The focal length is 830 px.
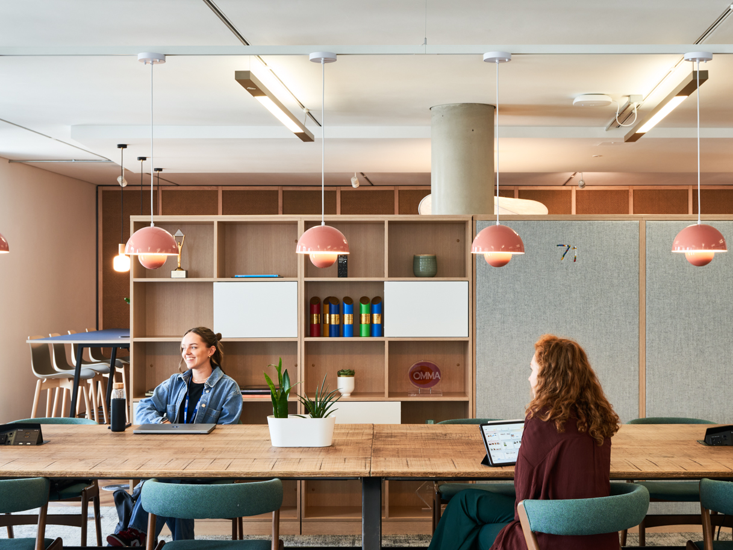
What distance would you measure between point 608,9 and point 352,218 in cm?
251

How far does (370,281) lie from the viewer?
6.14 m

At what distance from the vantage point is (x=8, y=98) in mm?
6629

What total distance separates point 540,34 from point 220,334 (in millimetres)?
2987

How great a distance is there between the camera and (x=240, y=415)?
5058 mm

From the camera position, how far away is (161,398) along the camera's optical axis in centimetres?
481

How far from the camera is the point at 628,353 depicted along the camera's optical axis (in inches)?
227

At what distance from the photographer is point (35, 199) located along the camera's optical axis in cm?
1032

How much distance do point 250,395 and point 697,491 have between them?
295 centimetres

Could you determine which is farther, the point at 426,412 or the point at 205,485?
the point at 426,412

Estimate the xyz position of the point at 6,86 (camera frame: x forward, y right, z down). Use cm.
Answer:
(623, -265, -139)

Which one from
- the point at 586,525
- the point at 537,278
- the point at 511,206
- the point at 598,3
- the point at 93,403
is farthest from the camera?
the point at 93,403

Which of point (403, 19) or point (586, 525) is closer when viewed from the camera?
point (586, 525)

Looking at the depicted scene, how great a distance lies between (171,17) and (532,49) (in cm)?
193

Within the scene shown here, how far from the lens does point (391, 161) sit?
960 centimetres

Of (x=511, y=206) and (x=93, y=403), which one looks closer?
(x=511, y=206)

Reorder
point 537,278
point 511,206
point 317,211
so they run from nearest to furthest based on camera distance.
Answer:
point 537,278 < point 511,206 < point 317,211

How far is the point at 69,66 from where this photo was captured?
18.5ft

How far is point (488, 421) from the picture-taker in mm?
3945

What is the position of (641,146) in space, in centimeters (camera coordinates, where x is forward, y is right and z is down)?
(838, 281, -131)

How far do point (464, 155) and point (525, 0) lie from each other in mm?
2426

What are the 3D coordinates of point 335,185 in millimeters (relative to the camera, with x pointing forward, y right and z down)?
(12340, -456, -1320)

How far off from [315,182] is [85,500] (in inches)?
312
